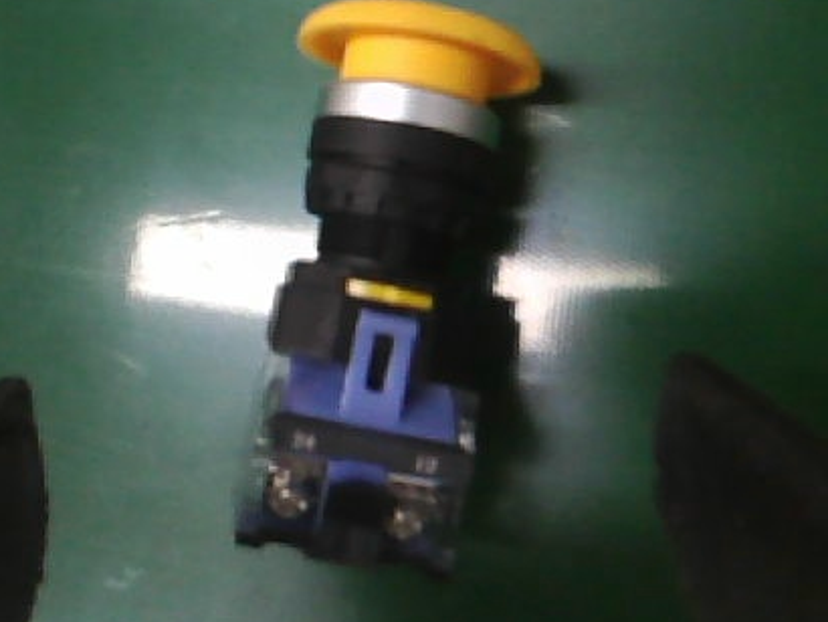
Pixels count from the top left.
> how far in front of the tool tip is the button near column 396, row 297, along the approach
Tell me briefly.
The approach-axis offset between the TCP and the button near column 396, row 297 is 1.1in.
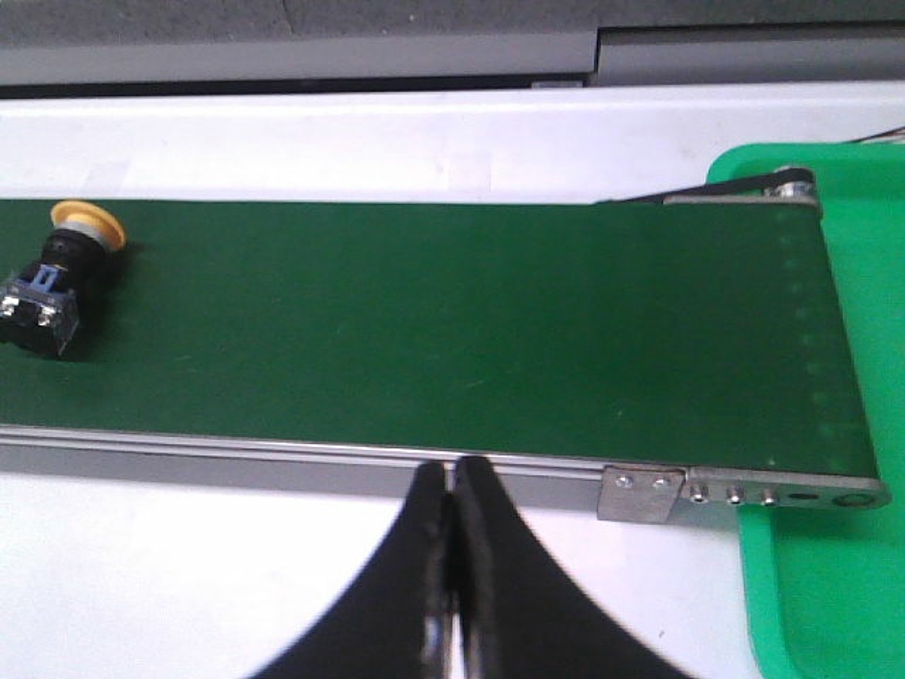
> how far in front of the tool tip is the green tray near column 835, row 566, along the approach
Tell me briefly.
The approach-axis offset between the TCP and the green tray near column 835, row 566 is 6.9in.
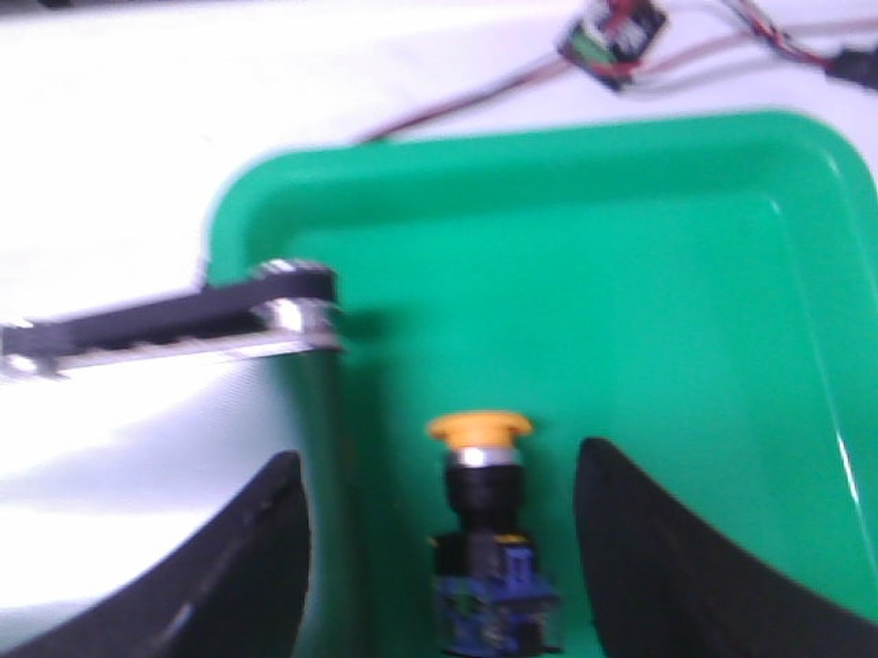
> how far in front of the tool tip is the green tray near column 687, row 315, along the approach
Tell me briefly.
The approach-axis offset between the TCP and the green tray near column 687, row 315 is 6.8in.
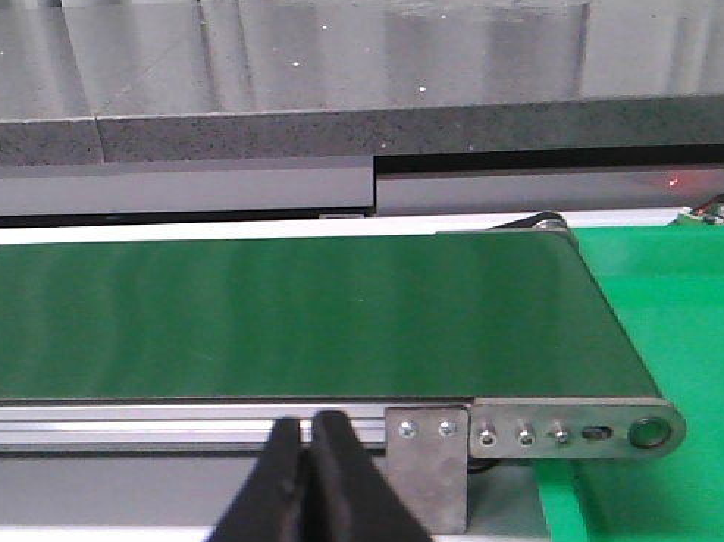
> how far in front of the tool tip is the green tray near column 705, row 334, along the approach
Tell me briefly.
The approach-axis offset between the TCP and the green tray near column 705, row 334 is 11.7in.
